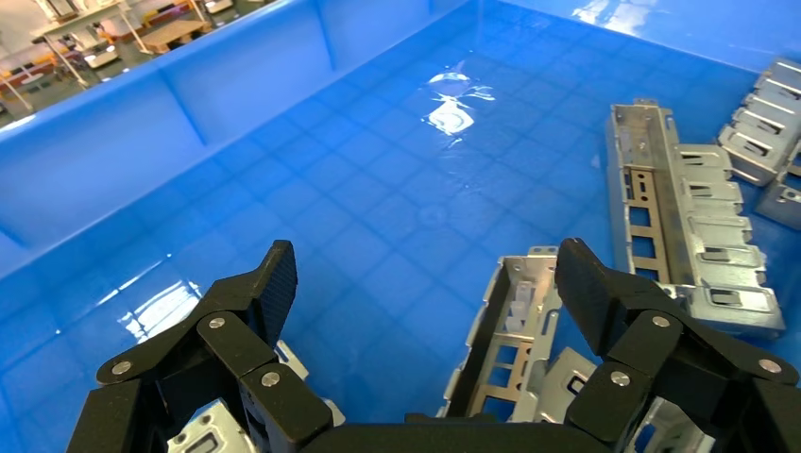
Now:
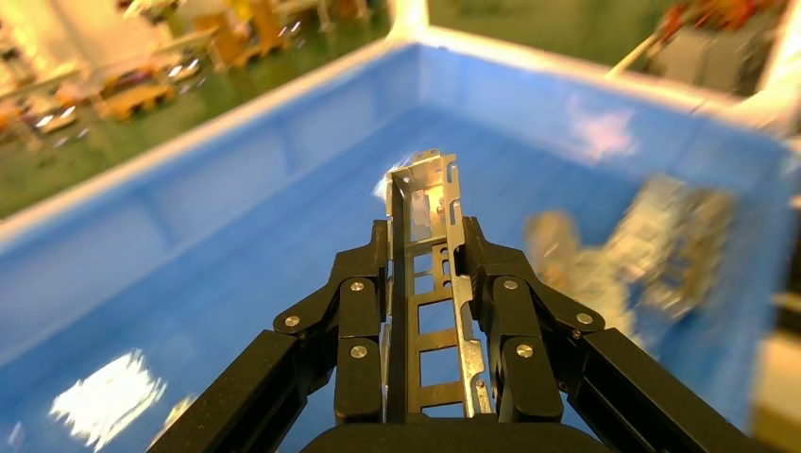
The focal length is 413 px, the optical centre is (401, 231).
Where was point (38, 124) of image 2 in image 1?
[84, 60]
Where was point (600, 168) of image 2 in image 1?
[700, 58]
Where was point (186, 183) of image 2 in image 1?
[215, 73]
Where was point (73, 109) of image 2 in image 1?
[113, 47]
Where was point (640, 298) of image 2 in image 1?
[758, 202]
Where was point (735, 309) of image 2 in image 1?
out of view
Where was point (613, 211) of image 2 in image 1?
[717, 107]
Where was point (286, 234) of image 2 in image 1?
[327, 135]
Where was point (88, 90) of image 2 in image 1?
[126, 27]
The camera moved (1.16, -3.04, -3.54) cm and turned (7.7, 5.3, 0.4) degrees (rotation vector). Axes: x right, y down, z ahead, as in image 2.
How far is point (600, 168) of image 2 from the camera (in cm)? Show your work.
In image 1: (700, 58)
Lens distortion: small
Corrected for the turn = (700, 58) rotated by (-7.7, -5.3, -0.4) degrees = (633, 126)
Disparity in y = 126 - 168 = -42 px
Pixels from centre = 126 - 231 = -105 px
Depth = (focal length * move down - pixels from centre * move ahead) / disparity = (413 * (-3.04) - (-105) * (-3.54)) / (-42) = (-1255.52 - 371.7) / (-42) = -1627.22 / (-42) = 38.7 cm
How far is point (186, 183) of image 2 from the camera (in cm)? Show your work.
In image 1: (215, 73)
Lens distortion: small
Corrected for the turn = (215, 73) rotated by (-7.7, -5.3, -0.4) degrees = (175, 130)
Disparity in y = 130 - 183 = -53 px
Pixels from centre = 130 - 231 = -101 px
Depth = (focal length * move down - pixels from centre * move ahead) / disparity = (413 * (-3.04) - (-101) * (-3.54)) / (-53) = (-1255.52 - 357.54) / (-53) = -1613.06 / (-53) = 30.4 cm
